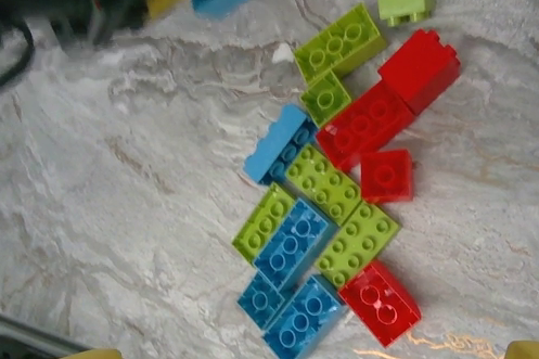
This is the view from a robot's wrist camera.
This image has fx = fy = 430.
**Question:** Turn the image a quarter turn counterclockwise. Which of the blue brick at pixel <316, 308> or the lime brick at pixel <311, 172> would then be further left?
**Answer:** The lime brick

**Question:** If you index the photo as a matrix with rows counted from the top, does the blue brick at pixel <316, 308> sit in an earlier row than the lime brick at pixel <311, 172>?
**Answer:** No

